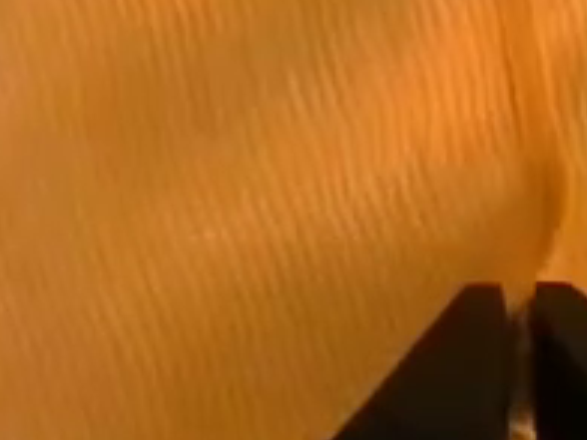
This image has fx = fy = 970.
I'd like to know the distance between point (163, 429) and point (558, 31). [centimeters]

7.2 cm.

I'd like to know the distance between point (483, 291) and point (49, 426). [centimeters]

6.2 cm.

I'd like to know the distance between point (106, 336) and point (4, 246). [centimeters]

1.7 cm.

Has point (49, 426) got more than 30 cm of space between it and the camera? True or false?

False.

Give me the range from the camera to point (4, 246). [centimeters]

13.1 cm.

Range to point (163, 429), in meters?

0.129 m.

